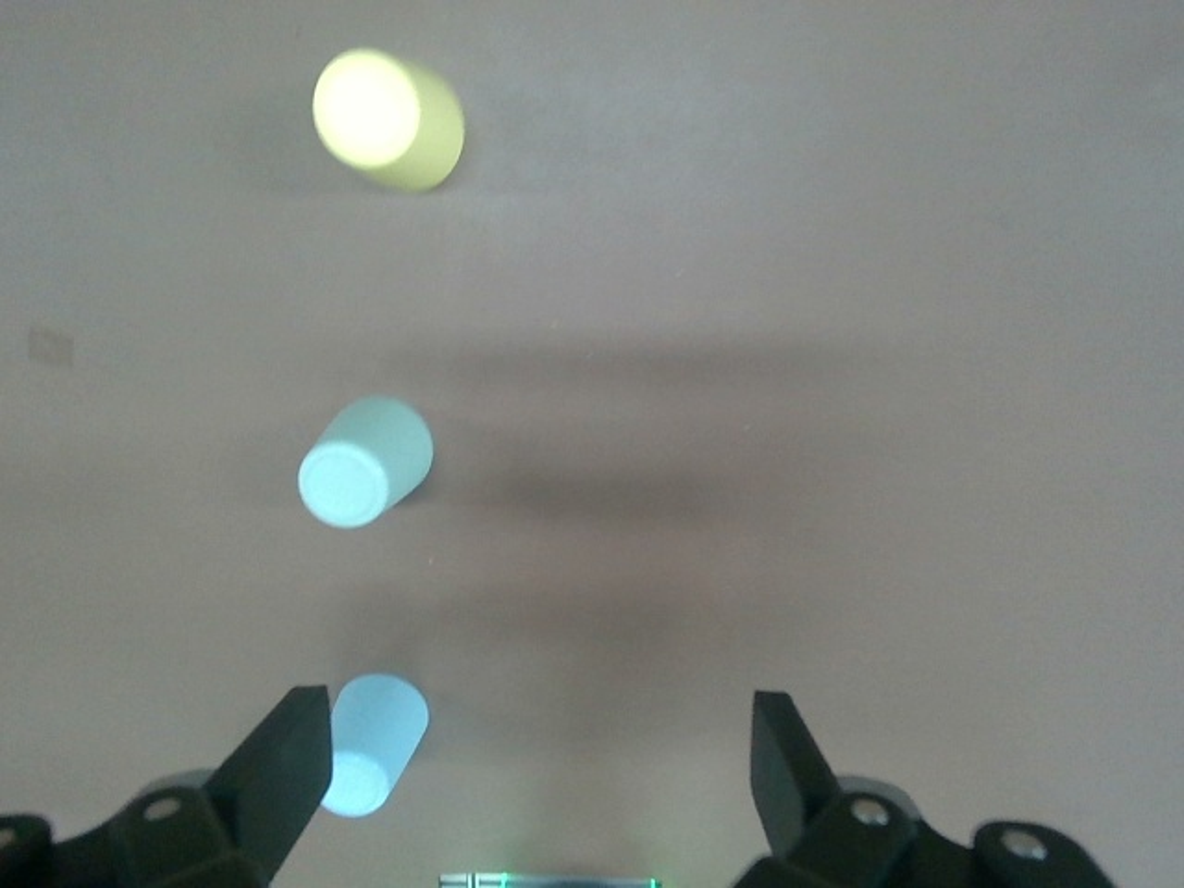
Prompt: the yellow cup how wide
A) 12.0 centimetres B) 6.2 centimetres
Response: B) 6.2 centimetres

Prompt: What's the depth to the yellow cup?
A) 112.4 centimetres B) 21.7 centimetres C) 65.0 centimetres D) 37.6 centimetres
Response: D) 37.6 centimetres

